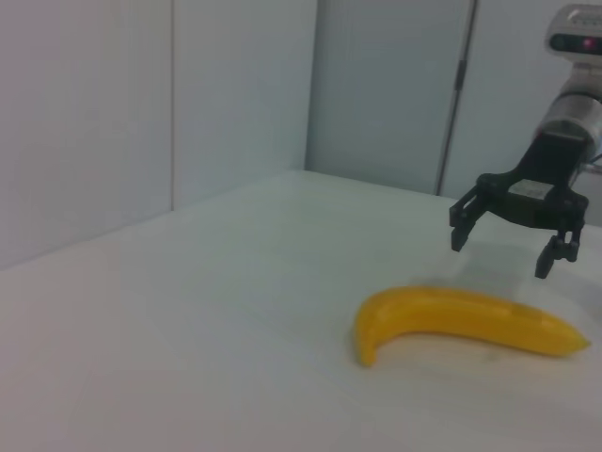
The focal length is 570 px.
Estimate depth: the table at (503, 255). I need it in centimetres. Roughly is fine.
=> The depth is 72 centimetres.
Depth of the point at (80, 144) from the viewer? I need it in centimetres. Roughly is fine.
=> About 62 centimetres.
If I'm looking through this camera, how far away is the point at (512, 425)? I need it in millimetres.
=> It's about 411 millimetres away.
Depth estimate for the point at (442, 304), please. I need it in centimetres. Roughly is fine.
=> About 52 centimetres.
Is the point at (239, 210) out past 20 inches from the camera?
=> Yes
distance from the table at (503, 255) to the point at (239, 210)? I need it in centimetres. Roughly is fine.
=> I'd say 36 centimetres.
